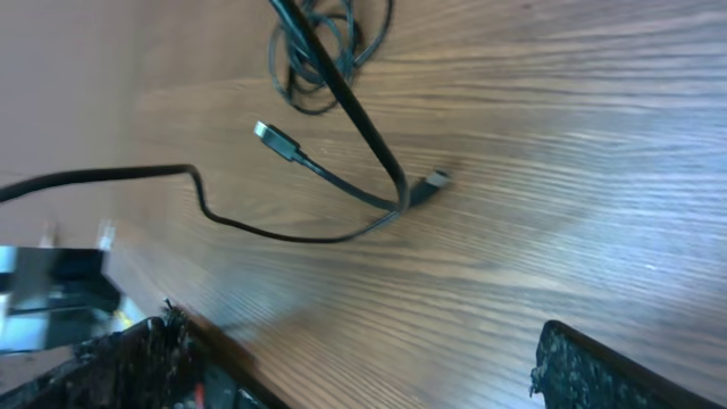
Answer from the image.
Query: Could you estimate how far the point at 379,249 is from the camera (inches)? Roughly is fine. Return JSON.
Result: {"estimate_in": 13}
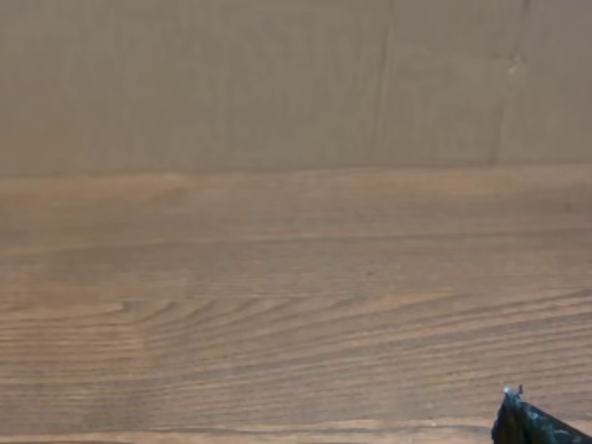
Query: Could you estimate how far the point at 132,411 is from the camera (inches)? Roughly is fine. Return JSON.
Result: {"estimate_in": 12}
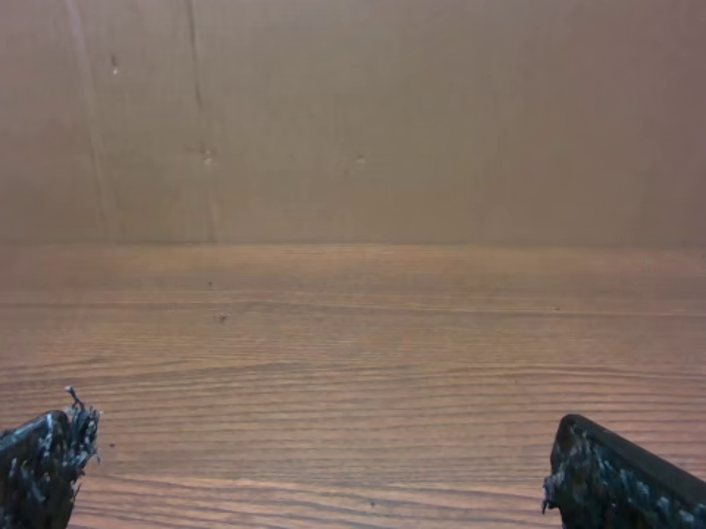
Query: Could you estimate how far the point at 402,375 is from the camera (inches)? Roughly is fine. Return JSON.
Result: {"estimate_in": 16}
